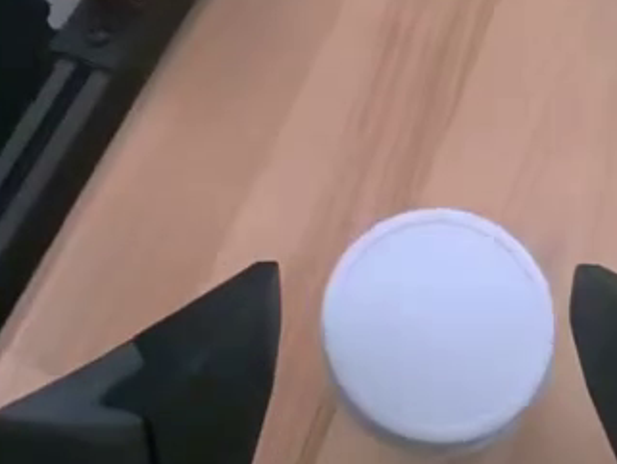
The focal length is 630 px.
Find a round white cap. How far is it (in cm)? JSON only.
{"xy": [437, 295], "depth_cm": 9.4}
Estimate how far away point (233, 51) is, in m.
0.20
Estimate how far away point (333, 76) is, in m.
0.20
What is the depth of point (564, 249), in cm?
17.0
